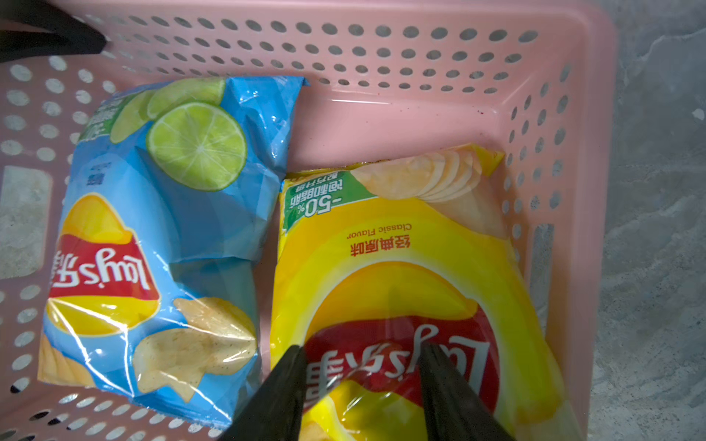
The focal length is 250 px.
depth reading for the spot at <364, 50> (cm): 15
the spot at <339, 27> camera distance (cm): 13
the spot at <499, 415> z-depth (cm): 9
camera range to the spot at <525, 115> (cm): 16
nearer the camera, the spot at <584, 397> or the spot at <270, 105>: spot at <584, 397>
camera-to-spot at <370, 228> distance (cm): 12
